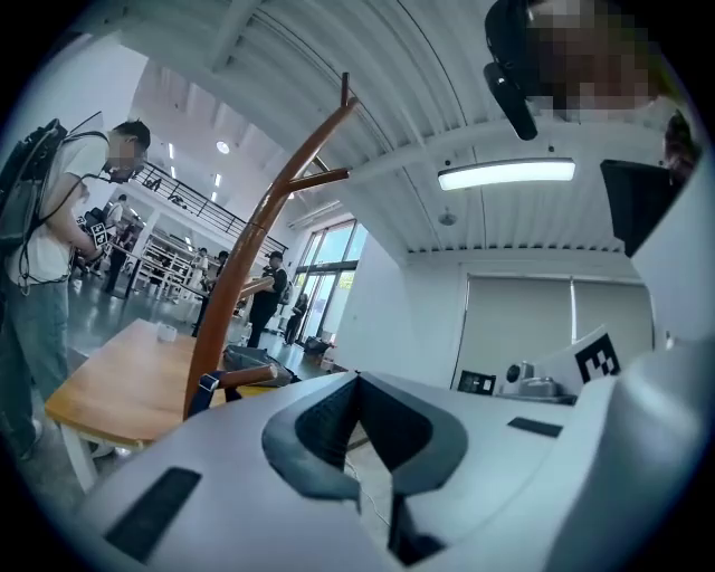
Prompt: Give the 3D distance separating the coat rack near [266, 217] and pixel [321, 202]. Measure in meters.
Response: 6.514 meters

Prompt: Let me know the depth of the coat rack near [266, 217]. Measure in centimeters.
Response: 18.3 centimeters

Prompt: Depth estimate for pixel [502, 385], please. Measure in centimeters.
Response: 179.4 centimeters

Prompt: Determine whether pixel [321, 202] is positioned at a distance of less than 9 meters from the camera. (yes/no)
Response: yes

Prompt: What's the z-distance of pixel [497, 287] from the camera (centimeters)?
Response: 225.2 centimeters

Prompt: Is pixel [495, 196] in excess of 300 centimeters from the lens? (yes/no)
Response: no

